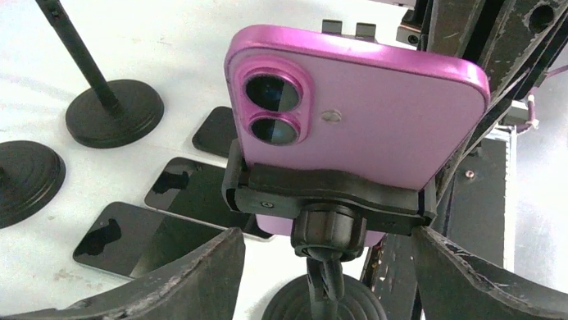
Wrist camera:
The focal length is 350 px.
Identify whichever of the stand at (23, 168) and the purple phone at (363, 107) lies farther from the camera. The stand is the farther one.
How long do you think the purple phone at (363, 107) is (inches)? Looks like 2.7 inches.
